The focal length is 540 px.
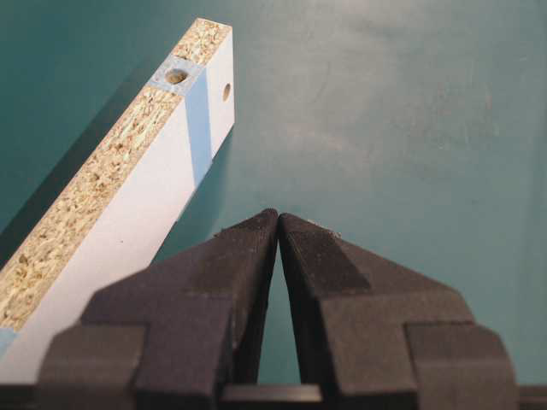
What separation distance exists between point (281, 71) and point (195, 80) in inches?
3.72

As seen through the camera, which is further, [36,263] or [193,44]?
[193,44]

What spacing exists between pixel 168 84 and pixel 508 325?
153 mm

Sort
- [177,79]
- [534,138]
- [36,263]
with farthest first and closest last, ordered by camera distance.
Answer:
[534,138], [177,79], [36,263]

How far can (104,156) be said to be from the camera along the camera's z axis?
0.173m

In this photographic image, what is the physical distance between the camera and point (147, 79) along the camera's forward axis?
0.893 ft

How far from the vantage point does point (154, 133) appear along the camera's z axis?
17.9 cm

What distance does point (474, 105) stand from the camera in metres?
0.271

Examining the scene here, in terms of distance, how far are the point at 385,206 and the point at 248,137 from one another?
0.070 meters

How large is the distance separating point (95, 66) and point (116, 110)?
0.035m

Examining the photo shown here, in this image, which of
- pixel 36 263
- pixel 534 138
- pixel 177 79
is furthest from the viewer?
pixel 534 138

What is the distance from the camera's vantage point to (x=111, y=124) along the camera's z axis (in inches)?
9.97

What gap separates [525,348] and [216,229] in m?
0.124

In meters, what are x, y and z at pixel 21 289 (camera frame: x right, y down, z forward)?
(-0.064, 0.024, 0.144)

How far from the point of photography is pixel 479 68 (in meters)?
0.288

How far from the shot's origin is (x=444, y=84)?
0.279 metres

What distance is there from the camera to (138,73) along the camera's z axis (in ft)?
0.899

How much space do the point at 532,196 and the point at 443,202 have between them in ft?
0.136

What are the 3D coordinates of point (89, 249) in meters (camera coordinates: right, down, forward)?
(-0.051, 0.014, 0.158)

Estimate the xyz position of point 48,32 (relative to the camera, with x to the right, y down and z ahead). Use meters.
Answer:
(-0.115, -0.091, 0.290)

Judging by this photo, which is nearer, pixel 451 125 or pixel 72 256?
pixel 72 256

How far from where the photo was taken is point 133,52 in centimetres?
28.4

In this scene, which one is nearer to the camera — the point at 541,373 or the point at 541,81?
the point at 541,373
